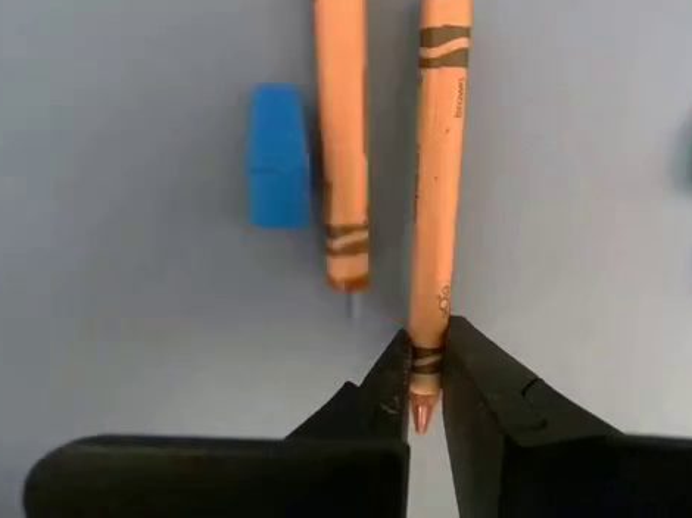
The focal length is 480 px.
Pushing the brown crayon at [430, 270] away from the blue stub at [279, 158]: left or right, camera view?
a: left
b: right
b
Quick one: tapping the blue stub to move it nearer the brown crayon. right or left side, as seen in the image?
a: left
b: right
a
